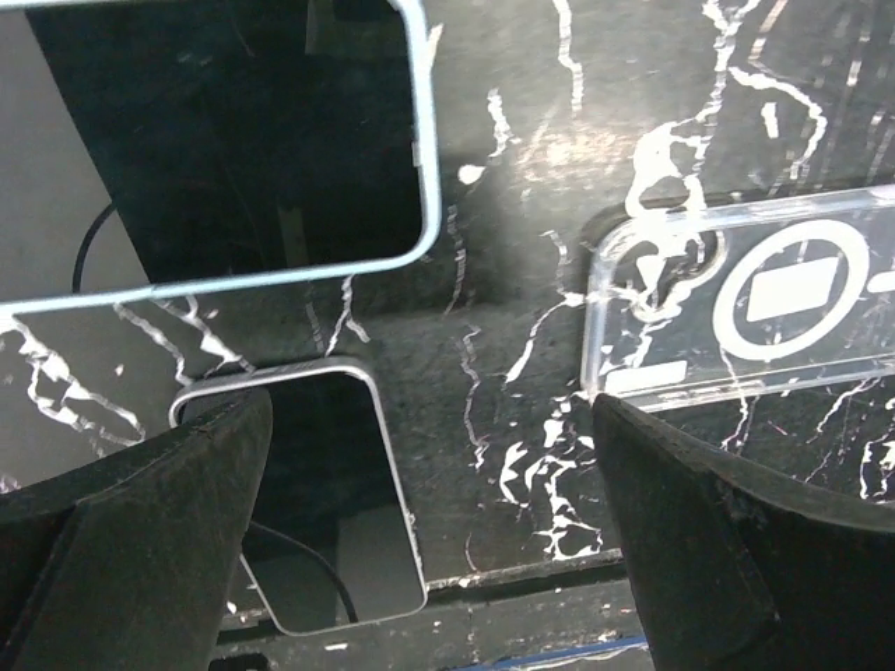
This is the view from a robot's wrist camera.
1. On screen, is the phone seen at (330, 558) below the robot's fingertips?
yes
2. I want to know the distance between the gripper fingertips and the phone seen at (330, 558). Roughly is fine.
about 0.12 metres
